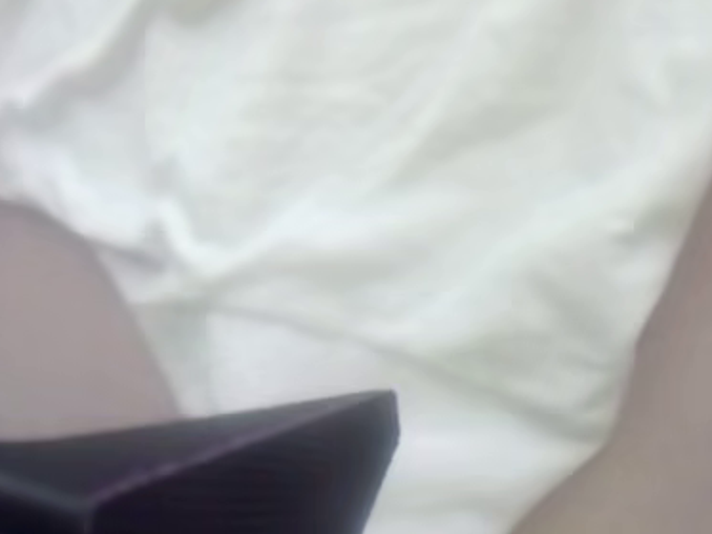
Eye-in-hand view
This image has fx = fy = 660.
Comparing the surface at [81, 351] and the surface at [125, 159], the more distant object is the surface at [81, 351].
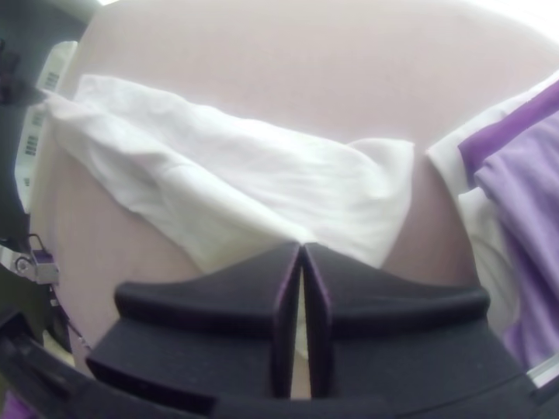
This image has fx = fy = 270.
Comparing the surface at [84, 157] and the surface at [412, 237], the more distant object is the surface at [84, 157].
